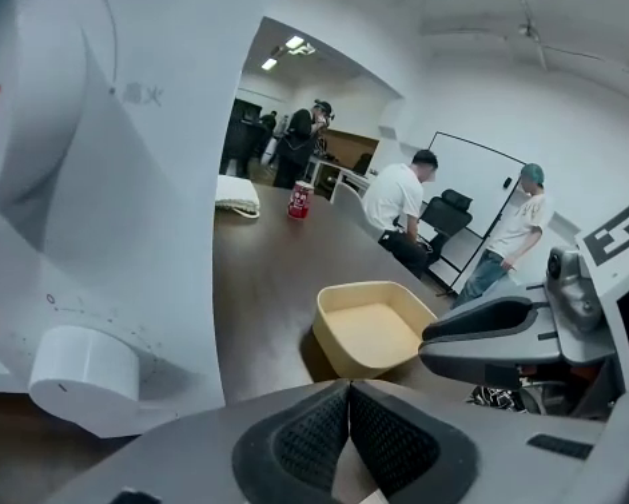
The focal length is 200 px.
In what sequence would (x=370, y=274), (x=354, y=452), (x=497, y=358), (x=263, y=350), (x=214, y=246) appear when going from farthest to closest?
(x=370, y=274) → (x=214, y=246) → (x=263, y=350) → (x=354, y=452) → (x=497, y=358)

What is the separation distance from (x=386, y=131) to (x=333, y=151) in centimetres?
163.1

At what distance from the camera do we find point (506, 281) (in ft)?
3.749

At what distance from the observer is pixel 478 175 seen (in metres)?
1.713

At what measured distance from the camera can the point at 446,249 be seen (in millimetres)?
2072

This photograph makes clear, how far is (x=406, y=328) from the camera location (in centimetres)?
27.0

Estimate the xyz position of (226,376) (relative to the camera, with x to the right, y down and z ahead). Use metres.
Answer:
(-0.081, 0.106, 0.154)

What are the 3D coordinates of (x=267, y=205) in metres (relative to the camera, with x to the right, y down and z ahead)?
(-0.125, -0.125, 0.543)

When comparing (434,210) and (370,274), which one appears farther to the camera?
(434,210)

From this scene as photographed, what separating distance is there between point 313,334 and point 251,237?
8.80 inches

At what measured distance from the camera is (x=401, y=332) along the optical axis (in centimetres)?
26.0

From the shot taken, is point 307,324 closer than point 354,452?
No

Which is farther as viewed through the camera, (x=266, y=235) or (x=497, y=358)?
(x=266, y=235)

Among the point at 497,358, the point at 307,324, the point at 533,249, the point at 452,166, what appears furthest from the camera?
the point at 452,166

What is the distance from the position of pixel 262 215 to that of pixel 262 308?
282 millimetres

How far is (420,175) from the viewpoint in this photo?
1348 mm

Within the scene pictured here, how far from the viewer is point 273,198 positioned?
60.6 centimetres

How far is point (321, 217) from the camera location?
0.595 meters

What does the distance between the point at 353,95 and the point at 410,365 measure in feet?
16.318

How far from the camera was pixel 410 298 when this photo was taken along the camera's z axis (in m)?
0.276

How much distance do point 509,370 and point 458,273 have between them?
2.387 metres

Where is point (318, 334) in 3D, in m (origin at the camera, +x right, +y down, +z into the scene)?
(0.003, 0.092, 0.213)

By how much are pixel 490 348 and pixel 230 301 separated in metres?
0.252
